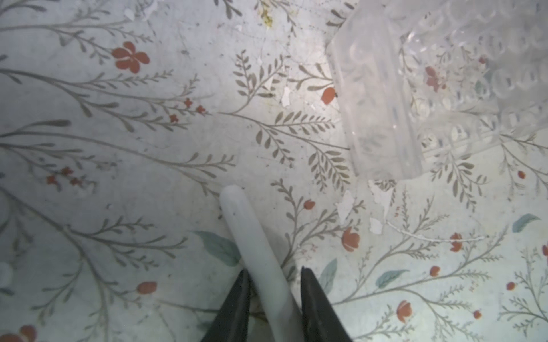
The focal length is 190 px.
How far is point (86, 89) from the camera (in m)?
0.09
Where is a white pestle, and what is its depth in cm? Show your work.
Location: (278, 303)
Endpoints: (248, 271), (276, 259)
Span in the image = sqrt((276 - 248)^2 + (271 - 259)^2) = 30 px
Physical span: about 1.5 cm
Distance from the camera = focal length * physical span / span in the image = 190 * 1.5 / 30 = 9.5 cm
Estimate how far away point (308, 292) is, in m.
0.08
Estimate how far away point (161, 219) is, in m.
0.09
